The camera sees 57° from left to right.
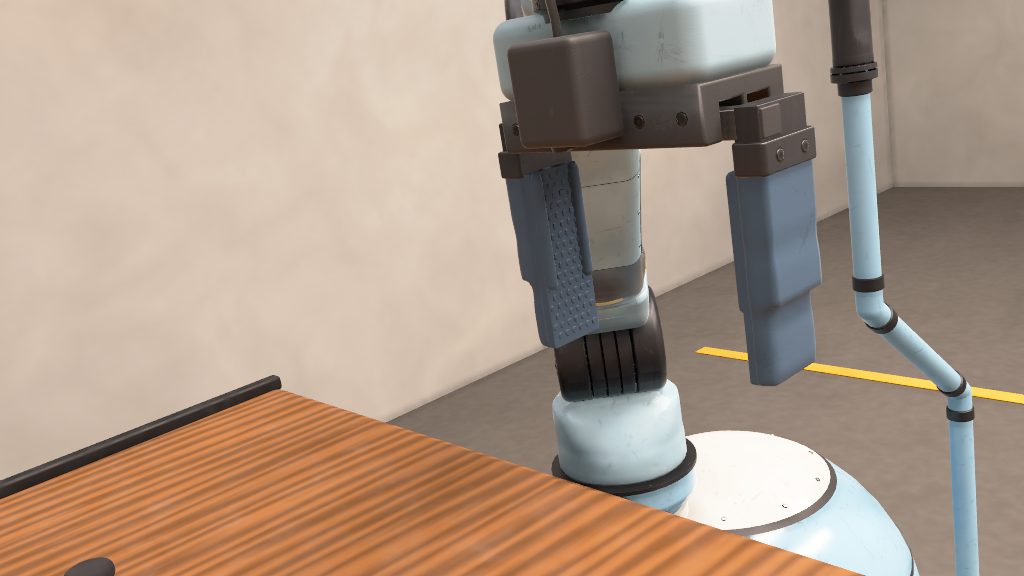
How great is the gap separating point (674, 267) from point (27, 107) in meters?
3.20

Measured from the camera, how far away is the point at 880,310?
1130 mm

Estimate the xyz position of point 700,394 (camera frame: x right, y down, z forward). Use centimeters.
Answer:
(71.1, 40.2, 354.3)

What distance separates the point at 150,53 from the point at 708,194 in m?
3.07

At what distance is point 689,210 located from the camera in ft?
16.48

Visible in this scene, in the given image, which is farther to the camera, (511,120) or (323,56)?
(323,56)

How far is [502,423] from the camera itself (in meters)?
3.58

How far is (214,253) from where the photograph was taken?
323.8 cm

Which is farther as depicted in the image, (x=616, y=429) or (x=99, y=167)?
(x=99, y=167)

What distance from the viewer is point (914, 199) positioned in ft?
19.98

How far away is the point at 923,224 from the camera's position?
5.44m

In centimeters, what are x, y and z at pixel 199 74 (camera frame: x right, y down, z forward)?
(-104.9, -71.7, 315.3)

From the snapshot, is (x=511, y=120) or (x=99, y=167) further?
(x=99, y=167)

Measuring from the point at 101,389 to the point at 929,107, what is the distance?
17.761ft

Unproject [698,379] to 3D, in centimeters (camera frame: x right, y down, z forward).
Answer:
(73.3, 36.0, 369.1)

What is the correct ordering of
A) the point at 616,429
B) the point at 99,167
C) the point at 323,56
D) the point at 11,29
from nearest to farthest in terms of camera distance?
the point at 616,429 < the point at 11,29 < the point at 99,167 < the point at 323,56

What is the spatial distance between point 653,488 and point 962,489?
545 mm

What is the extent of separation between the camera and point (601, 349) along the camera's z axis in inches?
43.81

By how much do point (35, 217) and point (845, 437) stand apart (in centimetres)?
261.2

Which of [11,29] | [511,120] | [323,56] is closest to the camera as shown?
[511,120]

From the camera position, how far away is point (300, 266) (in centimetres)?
346.8

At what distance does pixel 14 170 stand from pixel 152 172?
41.3 cm

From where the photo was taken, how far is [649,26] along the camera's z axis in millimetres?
300
